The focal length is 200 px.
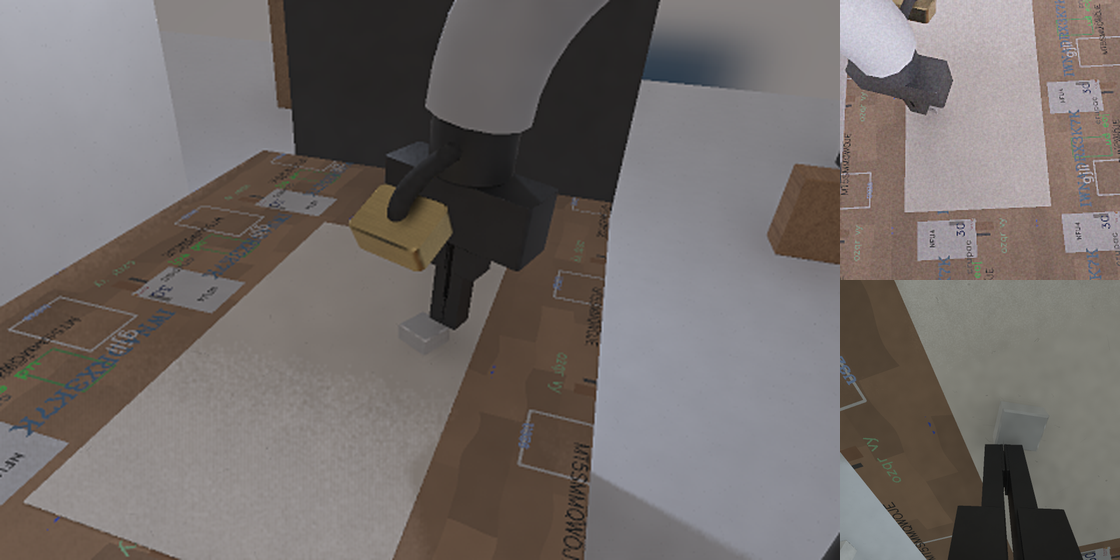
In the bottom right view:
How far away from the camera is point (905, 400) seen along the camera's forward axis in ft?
0.49

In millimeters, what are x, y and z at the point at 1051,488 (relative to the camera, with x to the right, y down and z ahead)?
(70, 66, 190)

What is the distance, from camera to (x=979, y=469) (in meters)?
0.18

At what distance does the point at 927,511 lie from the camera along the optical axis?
0.20 meters

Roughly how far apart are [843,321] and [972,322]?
3.23 inches

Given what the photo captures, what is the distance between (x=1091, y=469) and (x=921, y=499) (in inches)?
6.51

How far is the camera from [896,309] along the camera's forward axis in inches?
4.85

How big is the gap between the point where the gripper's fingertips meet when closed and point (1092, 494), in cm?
11.5

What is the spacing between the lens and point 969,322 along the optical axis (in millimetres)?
126

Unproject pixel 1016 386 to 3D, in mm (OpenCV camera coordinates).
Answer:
(27, -25, 145)

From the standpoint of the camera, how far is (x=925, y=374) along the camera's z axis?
0.14 m

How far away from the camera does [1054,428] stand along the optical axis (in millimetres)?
161

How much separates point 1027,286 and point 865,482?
0.21 metres

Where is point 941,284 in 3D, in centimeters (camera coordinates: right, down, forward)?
(-2.3, -8.0, 11.7)

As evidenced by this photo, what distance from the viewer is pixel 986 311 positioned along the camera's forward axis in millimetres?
123

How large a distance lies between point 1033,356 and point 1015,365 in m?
0.01

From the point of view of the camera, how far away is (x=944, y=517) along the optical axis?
0.21m

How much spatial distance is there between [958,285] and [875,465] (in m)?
0.16

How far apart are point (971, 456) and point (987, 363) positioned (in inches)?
3.22
